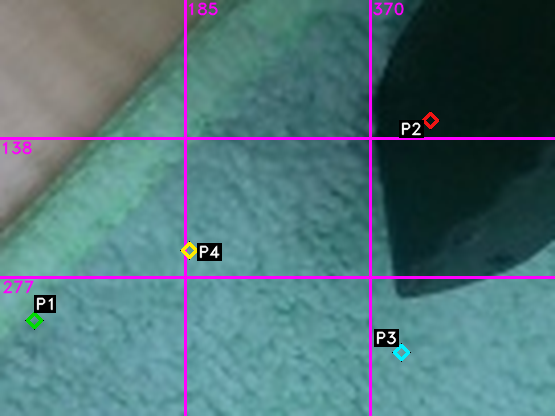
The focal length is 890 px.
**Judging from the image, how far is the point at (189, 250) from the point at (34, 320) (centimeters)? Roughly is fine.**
2 cm.

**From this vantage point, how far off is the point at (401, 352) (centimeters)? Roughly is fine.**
10 cm.

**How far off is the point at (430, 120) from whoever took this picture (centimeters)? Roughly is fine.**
8 cm.

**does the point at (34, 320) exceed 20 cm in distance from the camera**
No.

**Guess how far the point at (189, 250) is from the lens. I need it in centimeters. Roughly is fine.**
9 cm.

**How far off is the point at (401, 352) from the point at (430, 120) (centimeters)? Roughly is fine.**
3 cm.

